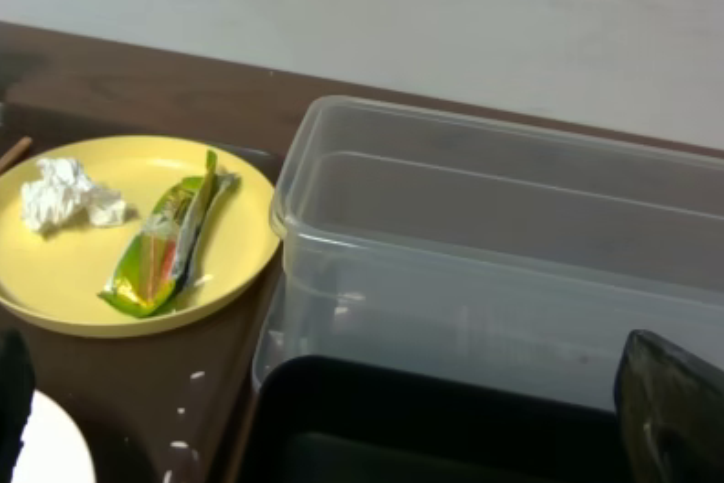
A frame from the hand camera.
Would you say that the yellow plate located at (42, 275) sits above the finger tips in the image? Yes
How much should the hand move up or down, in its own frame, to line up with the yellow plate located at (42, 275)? Down by 4.8 inches
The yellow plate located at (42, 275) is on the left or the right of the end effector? Left
